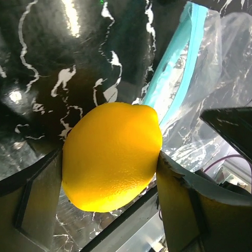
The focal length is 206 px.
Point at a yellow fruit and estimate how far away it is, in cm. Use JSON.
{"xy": [111, 155], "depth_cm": 12.1}
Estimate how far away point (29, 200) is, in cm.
8.1
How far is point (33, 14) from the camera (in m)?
0.100
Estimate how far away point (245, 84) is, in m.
0.404
